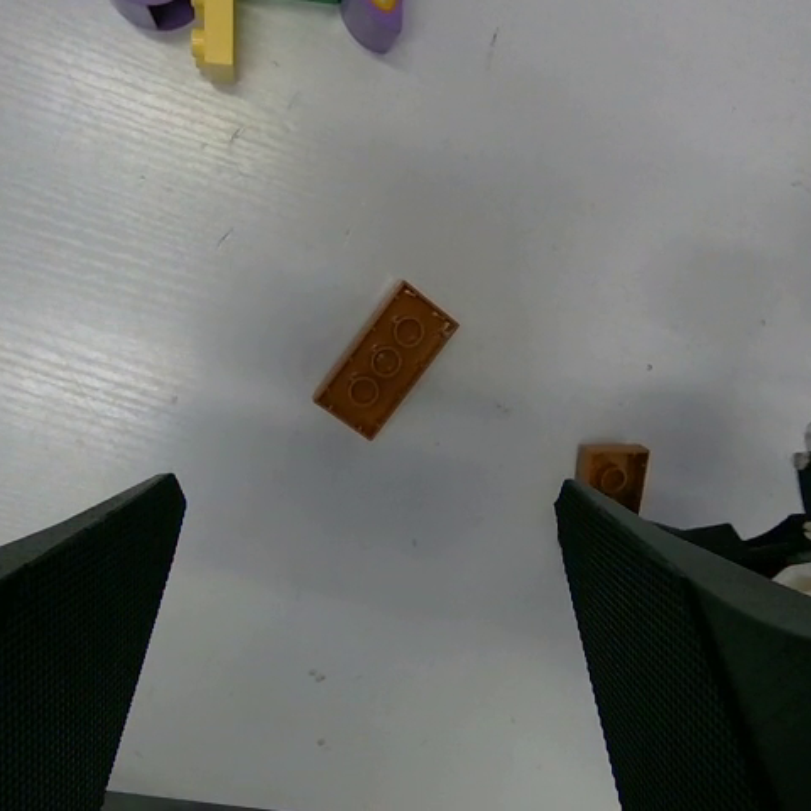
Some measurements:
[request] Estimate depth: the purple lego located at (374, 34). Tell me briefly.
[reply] Depth: 24.5 centimeters.
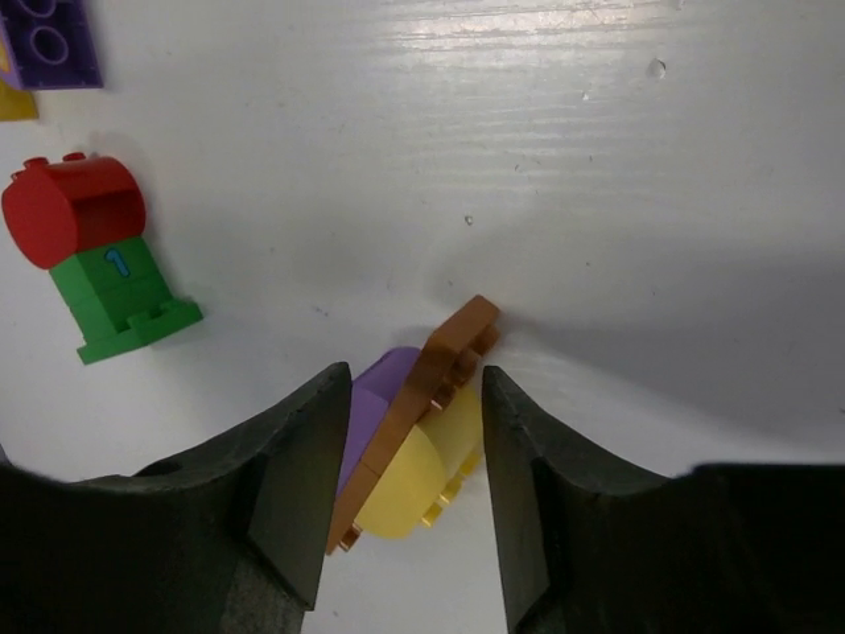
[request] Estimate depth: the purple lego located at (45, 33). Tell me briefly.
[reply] Depth: 19.6 centimeters.
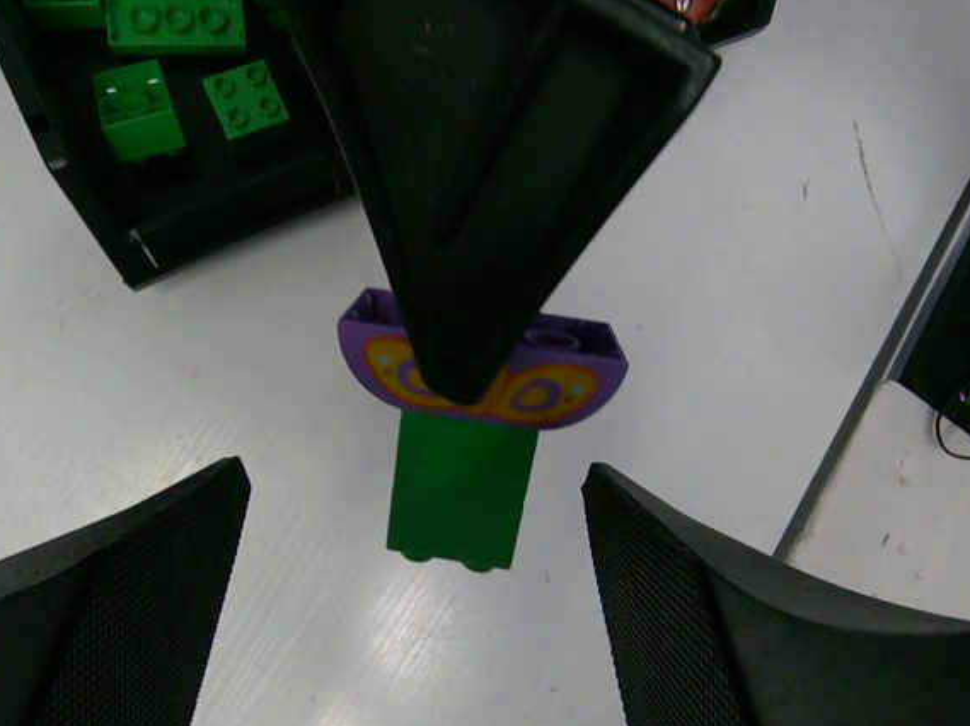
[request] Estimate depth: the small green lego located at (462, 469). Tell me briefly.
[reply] Depth: 15.8 centimeters.
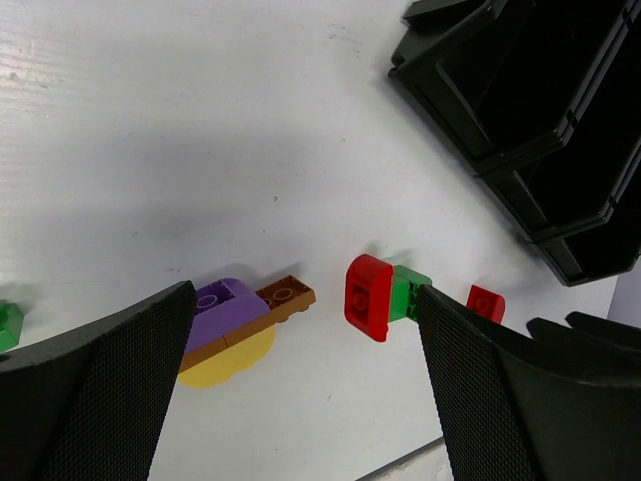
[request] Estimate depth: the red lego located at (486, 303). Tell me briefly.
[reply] Depth: 39.3 centimeters.
